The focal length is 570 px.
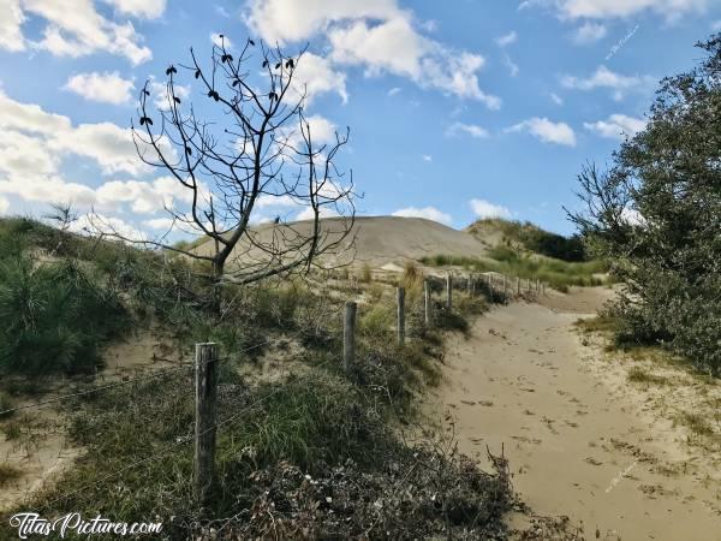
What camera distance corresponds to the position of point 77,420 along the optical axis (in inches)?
226

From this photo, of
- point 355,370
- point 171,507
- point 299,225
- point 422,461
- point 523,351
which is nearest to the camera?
point 171,507

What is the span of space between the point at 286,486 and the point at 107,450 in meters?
1.84

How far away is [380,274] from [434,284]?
193 cm

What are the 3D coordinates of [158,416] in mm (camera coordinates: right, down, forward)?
(-2064, 1488, 5824)

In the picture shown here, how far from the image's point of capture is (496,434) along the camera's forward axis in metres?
7.79

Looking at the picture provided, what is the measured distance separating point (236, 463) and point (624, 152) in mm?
13994

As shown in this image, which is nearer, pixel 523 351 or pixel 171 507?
pixel 171 507

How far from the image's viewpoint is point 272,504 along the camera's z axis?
415cm

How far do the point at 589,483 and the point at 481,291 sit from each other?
14950 mm

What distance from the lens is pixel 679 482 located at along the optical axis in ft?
20.9

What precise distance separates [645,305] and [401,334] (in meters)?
5.85

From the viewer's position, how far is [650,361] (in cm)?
1160

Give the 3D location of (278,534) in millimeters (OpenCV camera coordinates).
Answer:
(-575, 1844, 3994)

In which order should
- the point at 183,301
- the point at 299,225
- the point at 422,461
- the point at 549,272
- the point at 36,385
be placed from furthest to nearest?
the point at 549,272 → the point at 299,225 → the point at 183,301 → the point at 36,385 → the point at 422,461

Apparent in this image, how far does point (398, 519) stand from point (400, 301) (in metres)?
6.43

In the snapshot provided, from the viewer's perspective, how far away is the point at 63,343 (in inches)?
271

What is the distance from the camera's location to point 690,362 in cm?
1082

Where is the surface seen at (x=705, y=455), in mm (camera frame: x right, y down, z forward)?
(4230, 2258, 6996)

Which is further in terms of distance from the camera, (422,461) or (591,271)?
(591,271)

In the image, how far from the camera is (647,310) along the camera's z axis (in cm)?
1208

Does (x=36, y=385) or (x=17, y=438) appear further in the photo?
(x=36, y=385)

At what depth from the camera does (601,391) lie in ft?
33.9
